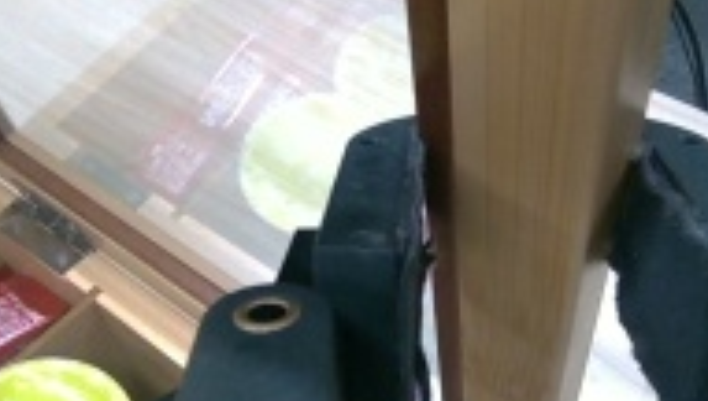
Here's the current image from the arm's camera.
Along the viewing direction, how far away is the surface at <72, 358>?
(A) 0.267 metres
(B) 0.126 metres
A
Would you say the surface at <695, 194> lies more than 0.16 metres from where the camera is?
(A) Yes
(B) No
B
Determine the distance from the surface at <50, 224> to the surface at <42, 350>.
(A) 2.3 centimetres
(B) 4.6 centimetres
B
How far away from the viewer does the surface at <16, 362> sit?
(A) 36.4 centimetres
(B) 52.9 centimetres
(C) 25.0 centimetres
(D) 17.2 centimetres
C
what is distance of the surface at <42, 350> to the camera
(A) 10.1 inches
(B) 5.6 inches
A
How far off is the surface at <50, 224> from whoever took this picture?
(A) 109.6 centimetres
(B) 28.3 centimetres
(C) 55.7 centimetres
B
